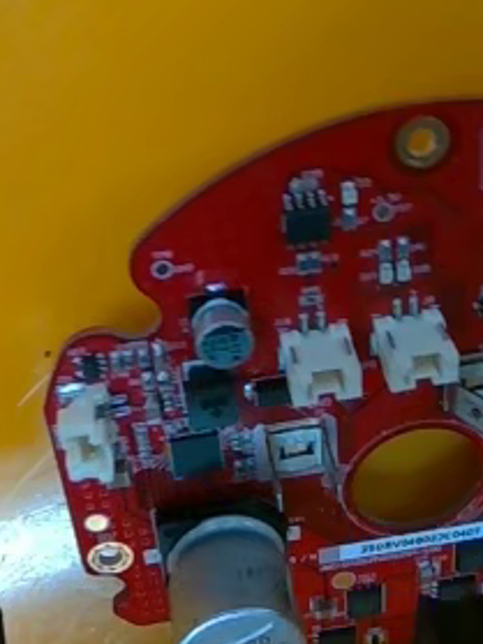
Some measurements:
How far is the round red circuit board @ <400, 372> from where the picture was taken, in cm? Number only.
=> 10.3
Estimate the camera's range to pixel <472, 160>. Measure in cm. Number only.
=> 9.9
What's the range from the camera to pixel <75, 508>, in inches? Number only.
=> 4.7
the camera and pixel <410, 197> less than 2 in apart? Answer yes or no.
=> no
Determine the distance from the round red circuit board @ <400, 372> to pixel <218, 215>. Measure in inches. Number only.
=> 1.1
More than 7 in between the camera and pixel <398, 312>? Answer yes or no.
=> no
